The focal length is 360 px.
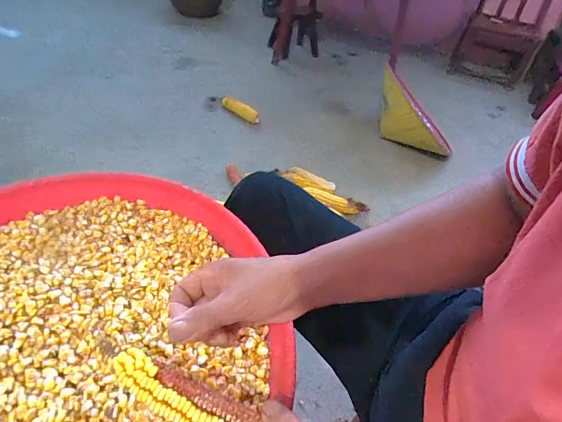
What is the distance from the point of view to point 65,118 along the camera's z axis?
1.317 m

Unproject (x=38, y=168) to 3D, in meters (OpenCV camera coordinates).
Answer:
(-0.887, -0.157, 1.299)

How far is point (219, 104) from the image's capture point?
1498 millimetres

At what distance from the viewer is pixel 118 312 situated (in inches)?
15.37

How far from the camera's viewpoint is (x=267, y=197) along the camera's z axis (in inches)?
20.81

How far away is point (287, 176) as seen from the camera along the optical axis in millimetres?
1189

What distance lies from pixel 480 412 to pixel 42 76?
1.641 metres

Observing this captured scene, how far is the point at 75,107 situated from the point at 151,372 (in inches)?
53.01

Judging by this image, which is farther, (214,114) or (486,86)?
(486,86)

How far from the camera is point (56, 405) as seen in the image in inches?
12.81

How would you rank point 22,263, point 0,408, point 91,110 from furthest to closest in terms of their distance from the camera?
point 91,110 → point 22,263 → point 0,408

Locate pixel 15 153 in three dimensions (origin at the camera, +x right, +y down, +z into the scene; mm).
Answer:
(-932, -203, 1250)

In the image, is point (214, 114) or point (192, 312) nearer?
point (192, 312)

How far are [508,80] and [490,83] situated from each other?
0.109m

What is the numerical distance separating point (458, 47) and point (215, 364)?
7.786 ft

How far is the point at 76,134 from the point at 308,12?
4.809 feet

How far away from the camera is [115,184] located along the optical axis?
48.8cm

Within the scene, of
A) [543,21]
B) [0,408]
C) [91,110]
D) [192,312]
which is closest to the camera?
[192,312]

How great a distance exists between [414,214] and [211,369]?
25.4 cm

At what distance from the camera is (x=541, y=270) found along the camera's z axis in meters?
0.205

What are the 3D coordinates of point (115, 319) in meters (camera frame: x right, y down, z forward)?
(-0.179, 0.117, 0.385)

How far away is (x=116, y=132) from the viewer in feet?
4.546

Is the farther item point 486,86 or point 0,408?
point 486,86
